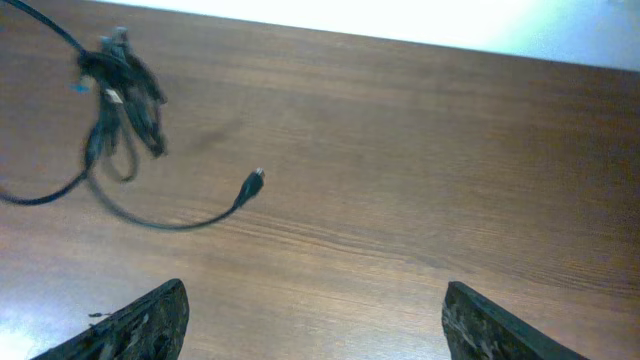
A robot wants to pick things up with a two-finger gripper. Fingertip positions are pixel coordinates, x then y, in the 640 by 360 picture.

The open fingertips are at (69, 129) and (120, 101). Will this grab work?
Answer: No

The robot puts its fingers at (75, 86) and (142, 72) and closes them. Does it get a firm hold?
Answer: Yes

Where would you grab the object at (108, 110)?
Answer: [[72, 81], [141, 64]]

